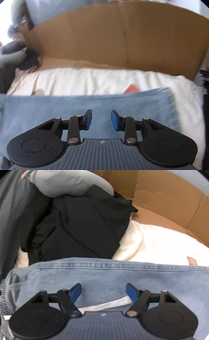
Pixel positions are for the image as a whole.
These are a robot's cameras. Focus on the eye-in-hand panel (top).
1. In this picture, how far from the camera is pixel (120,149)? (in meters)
0.047 meters.
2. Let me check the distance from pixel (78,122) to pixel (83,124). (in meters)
0.011 meters.
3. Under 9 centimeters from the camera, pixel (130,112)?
No.
